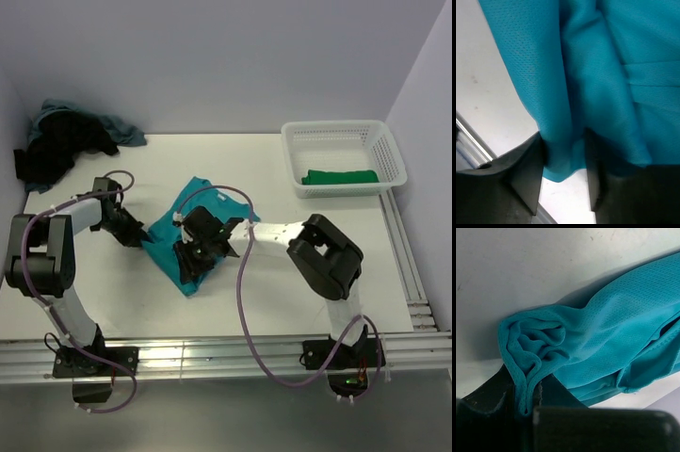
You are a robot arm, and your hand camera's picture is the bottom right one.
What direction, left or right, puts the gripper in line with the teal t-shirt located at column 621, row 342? Should be right.
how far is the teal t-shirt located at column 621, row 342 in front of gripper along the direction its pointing The teal t-shirt located at column 621, row 342 is 2.1 cm ahead.
